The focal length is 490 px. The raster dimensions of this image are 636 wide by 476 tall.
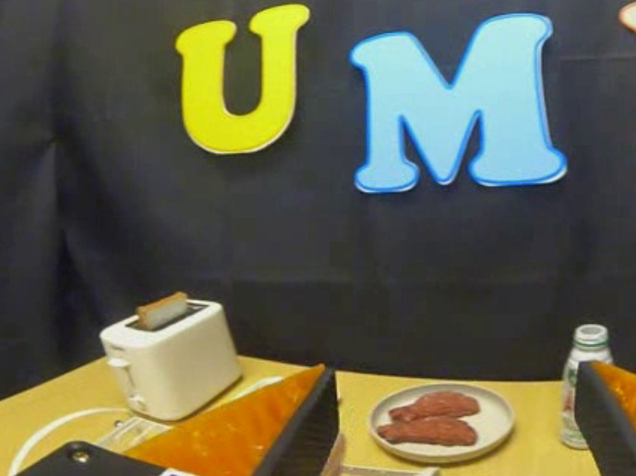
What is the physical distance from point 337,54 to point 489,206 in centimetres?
38.5

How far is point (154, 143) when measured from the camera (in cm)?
95.1

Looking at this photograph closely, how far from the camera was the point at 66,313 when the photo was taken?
113.9cm

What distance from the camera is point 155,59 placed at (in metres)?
0.923

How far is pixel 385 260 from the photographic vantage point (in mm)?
804

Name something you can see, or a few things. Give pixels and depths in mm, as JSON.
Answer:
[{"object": "white toaster", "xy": [172, 358], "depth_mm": 686}, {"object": "pale plate", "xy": [444, 451], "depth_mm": 531}, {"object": "small bottle", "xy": [591, 349], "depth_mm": 447}]

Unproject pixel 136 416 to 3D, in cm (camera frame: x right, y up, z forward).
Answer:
(-30.5, -32.1, 69.6)

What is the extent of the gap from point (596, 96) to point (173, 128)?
30.10 inches

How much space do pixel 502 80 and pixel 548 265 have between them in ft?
1.103

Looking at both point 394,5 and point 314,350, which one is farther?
point 314,350

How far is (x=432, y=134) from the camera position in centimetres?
73.4

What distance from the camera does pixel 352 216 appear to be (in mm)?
816

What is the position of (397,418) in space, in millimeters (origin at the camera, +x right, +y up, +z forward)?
(91, -280, 621)

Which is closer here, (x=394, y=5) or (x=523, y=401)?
(x=523, y=401)

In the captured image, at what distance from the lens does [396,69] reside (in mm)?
741

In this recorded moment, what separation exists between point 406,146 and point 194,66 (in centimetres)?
46.1

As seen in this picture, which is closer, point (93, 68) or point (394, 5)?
point (394, 5)

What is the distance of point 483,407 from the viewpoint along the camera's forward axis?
2.018 ft
